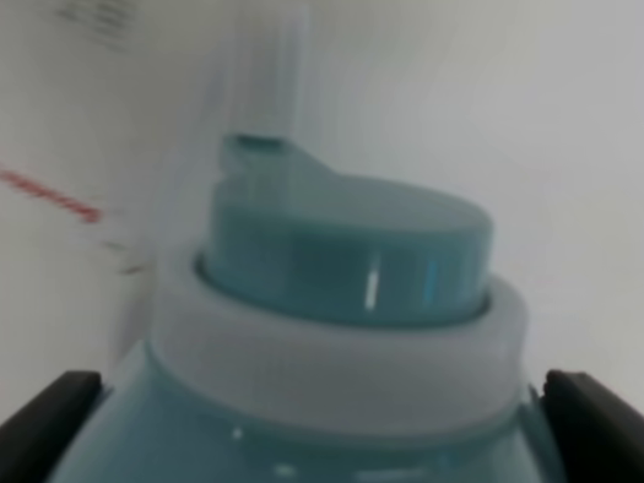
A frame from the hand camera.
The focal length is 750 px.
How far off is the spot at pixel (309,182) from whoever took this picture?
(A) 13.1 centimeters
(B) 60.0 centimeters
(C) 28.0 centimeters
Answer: (C)
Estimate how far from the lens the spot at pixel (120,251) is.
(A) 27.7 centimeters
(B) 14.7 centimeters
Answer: (A)
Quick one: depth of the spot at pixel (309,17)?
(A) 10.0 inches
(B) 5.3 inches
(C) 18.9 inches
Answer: (A)
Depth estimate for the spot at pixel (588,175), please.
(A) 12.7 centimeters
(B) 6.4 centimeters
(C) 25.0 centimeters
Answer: (C)
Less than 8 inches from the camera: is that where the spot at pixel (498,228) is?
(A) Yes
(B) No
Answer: (B)
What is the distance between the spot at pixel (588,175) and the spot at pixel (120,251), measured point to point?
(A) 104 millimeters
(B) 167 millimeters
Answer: (B)
